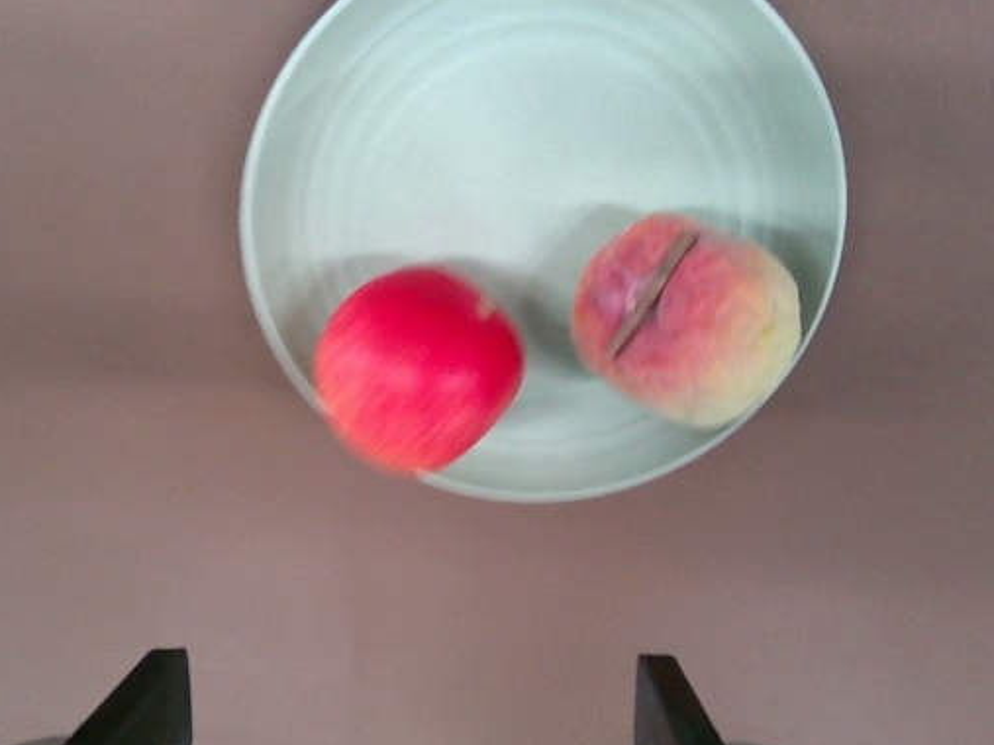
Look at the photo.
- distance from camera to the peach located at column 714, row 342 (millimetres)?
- That's 246mm.
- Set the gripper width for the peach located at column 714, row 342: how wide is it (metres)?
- Around 0.079m, I'd say.
